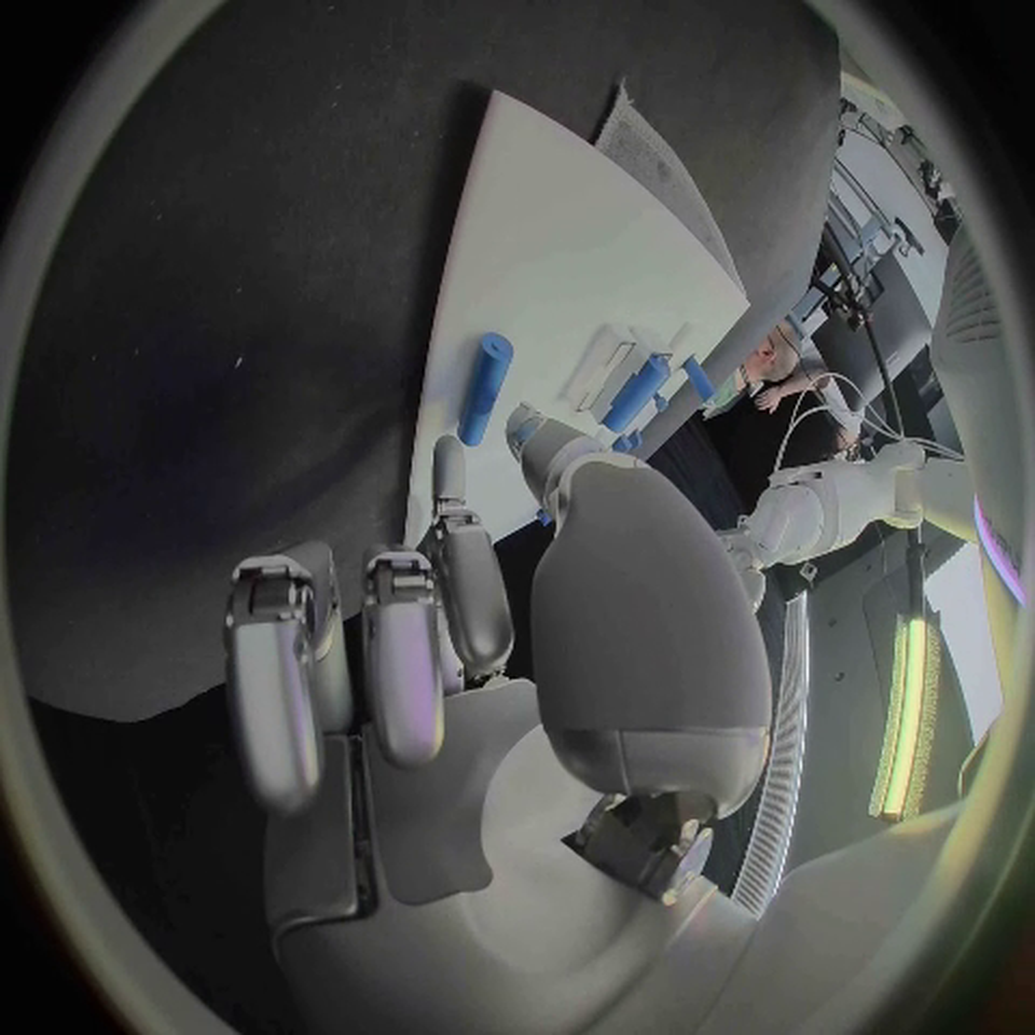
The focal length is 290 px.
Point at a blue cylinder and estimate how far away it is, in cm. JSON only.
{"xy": [494, 350], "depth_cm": 11.0}
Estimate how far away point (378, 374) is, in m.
0.108
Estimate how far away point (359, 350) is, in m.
0.093
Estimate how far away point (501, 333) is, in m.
0.118
